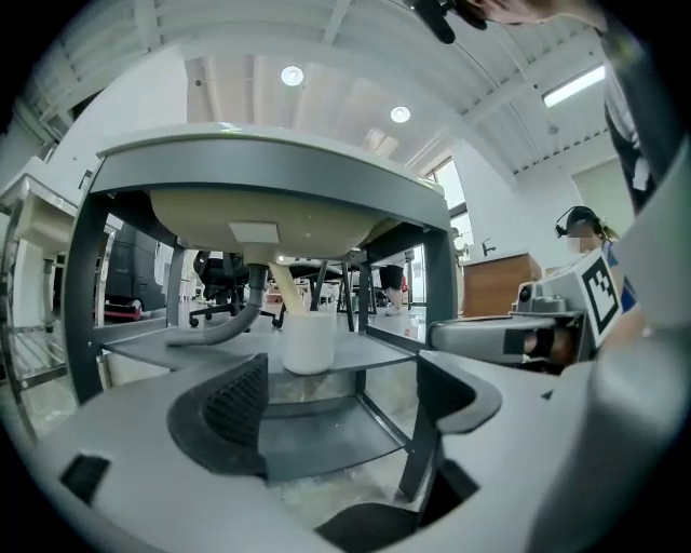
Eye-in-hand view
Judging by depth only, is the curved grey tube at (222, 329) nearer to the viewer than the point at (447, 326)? No.
